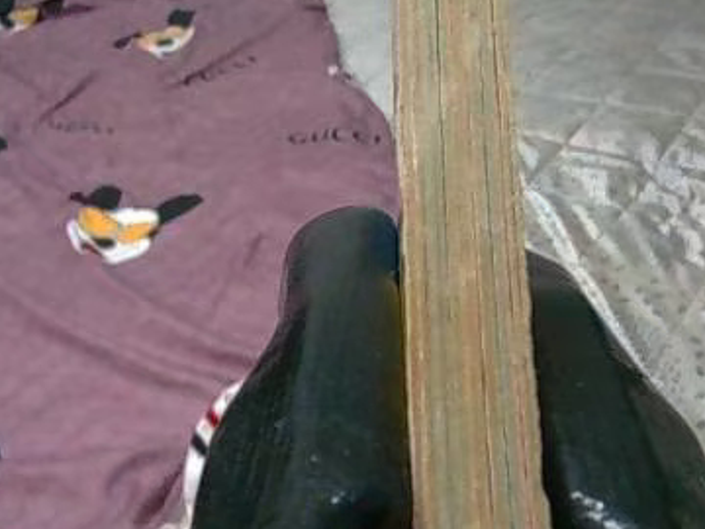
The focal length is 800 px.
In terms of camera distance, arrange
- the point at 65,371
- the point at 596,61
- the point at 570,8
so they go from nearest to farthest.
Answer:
the point at 65,371, the point at 596,61, the point at 570,8

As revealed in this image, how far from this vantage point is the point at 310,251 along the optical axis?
85 mm

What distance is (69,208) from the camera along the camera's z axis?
31.76 inches

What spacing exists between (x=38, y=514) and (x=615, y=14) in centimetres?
93.5

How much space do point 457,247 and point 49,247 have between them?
0.750 m

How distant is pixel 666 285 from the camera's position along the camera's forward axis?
63.0 centimetres

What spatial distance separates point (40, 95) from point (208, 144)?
29.7 centimetres

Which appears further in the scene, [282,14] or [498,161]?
[282,14]

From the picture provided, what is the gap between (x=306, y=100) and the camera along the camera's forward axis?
0.916m

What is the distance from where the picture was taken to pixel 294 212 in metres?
0.742

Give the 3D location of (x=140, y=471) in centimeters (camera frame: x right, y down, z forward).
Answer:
(-13.6, 13.2, 52.5)

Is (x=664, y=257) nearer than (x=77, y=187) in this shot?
Yes

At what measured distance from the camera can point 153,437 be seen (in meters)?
0.556

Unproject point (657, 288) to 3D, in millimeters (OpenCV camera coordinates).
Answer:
(242, 19, 630)

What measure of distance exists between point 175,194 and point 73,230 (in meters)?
0.102

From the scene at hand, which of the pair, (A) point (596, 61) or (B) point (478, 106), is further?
(A) point (596, 61)

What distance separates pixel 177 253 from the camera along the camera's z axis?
28.60 inches

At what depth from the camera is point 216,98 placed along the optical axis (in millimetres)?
956

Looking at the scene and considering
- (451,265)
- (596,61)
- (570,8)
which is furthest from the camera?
(570,8)

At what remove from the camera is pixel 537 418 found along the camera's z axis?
0.066m

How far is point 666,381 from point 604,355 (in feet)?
1.730

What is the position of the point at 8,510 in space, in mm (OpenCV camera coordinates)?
(-220, 157, 528)

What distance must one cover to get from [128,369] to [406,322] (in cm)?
57.7
